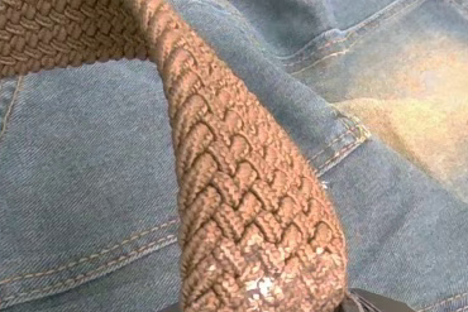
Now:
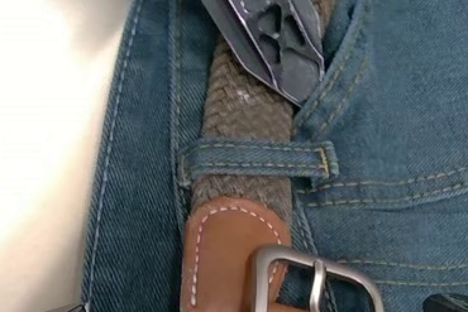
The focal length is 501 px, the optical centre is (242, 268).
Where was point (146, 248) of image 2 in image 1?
out of view
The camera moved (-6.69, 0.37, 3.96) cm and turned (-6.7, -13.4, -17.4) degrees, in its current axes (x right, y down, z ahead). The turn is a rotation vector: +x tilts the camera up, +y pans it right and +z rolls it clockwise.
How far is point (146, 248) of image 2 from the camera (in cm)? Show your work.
In image 1: out of view, so can't triangulate
Estimated depth ≈ 13.6 cm
